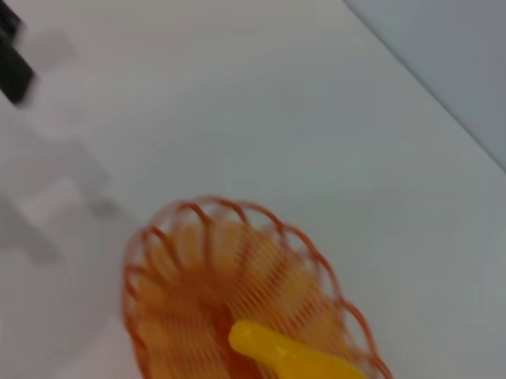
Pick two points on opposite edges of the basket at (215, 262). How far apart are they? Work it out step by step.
Physical size ≈ 14.6 cm
Edges: (123, 314), (352, 305)
Size in pixels = √((352 − 123)² + (314 − 305)²) = 229 px
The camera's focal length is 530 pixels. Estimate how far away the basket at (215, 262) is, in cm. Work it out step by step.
Distance from the camera = focal length × physical size ÷ size in pixels = 530 × 14.6 ÷ 229 = 33.8 cm
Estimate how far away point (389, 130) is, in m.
0.47
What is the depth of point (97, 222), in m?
0.36
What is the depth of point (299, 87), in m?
0.49
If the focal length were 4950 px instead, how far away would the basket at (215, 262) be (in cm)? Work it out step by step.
Distance from the camera = focal length × physical size ÷ size in pixels = 4950 × 14.6 ÷ 229 = 315.6 cm
